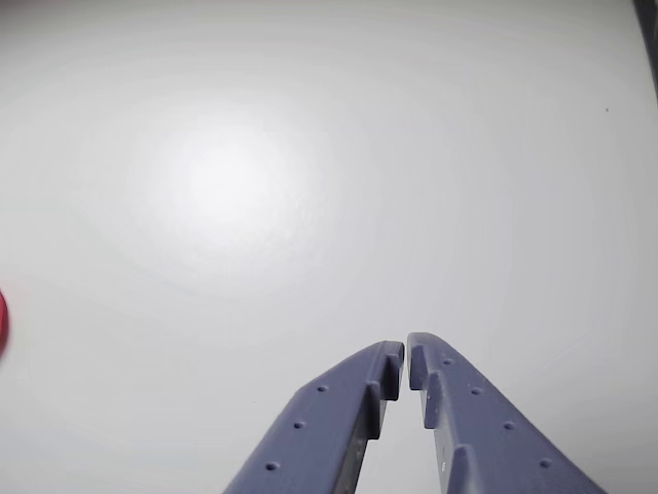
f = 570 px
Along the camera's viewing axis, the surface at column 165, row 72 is twelve inches out.
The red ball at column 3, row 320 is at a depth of eleven inches.
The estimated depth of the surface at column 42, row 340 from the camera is eleven inches.
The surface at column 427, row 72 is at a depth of thirteen inches.
